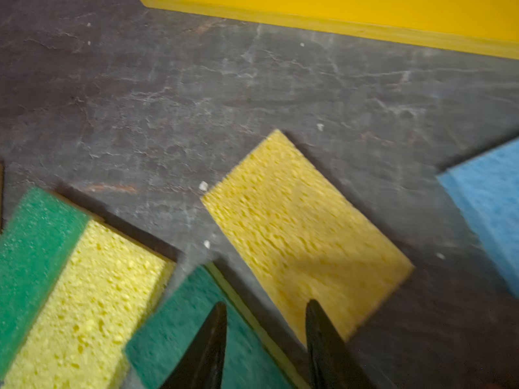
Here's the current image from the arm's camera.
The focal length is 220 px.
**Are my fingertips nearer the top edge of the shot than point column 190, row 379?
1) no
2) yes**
2

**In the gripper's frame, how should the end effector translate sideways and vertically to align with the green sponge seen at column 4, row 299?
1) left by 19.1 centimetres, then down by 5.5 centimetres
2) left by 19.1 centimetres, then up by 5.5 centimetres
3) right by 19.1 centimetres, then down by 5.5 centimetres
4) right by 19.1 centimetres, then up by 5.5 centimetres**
1

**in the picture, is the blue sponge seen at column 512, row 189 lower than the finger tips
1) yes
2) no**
2

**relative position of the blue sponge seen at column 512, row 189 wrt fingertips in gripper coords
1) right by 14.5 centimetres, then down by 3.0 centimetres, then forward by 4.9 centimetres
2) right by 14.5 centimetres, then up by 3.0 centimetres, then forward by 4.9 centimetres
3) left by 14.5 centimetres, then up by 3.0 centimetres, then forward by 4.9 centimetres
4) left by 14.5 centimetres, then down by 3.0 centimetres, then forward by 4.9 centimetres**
2

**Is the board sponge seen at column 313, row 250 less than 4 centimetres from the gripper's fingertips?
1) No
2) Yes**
1

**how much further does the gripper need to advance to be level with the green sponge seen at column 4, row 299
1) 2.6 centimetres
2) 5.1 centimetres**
2

